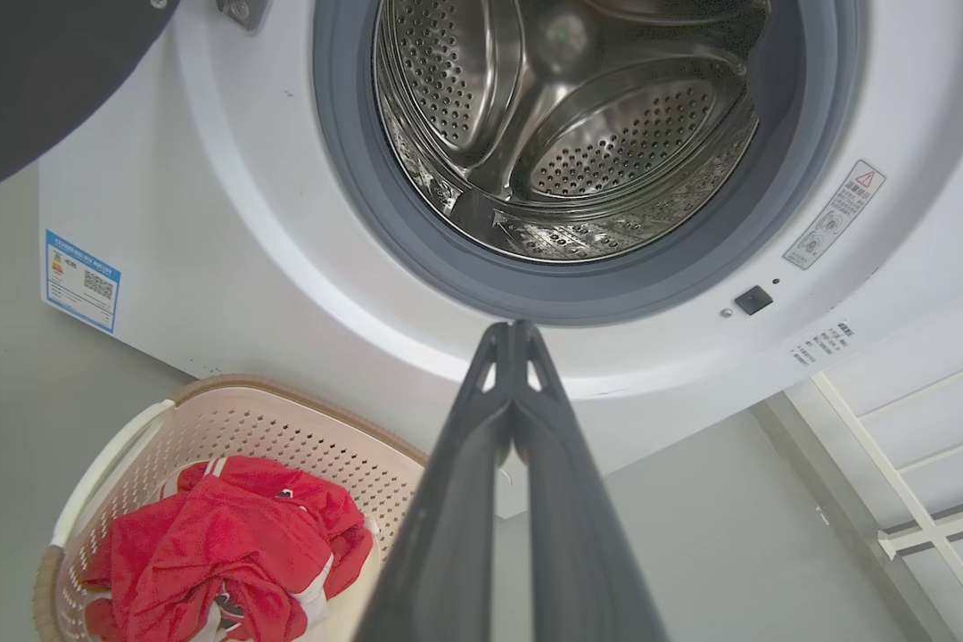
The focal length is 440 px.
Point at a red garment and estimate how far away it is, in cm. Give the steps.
Position in the image: (247, 547)
Edge pixels: (98, 549), (369, 549)
Size in the image = 369 - 98 = 271 px
Physical size ≈ 23.6 cm
Distance = focal length × physical size / size in the image = 440 × 23.6 / 271 = 38.3 cm
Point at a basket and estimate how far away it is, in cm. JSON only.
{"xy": [231, 415], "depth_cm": 42.1}
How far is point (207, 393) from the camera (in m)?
0.38
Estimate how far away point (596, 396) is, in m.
0.43
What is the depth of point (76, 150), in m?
0.31
